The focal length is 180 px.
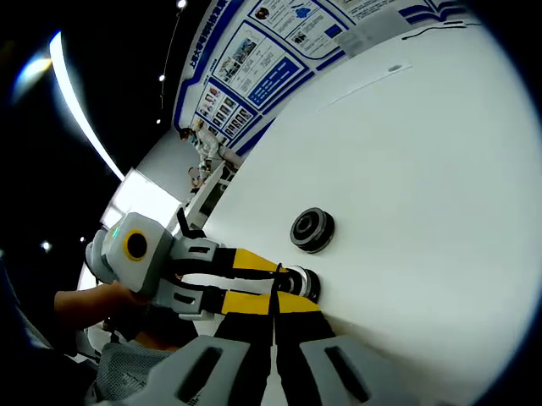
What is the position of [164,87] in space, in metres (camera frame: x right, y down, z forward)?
(-2.103, -2.348, 2.353)

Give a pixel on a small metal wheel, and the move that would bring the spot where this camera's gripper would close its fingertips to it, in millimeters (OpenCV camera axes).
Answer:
(305, 282), offset (20, -6, 2)

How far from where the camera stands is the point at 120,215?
2912mm

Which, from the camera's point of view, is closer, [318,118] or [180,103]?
[318,118]

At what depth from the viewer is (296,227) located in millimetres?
175

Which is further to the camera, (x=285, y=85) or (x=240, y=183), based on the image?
(x=285, y=85)

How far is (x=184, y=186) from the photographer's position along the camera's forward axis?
12.435ft

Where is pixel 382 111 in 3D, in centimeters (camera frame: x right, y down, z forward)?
(16.0, -14.6, 20.1)

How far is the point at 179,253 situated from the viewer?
0.165 m

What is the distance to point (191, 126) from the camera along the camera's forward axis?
3.412 metres

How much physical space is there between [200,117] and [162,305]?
381.6 centimetres

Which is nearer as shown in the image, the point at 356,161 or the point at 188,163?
the point at 356,161

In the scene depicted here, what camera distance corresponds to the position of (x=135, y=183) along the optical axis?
125.80 inches

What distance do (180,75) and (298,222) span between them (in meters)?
3.523

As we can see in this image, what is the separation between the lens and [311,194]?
0.748ft

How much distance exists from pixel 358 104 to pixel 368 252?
11.43 inches

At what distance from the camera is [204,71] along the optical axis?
2028mm

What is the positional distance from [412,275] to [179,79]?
12.173 feet
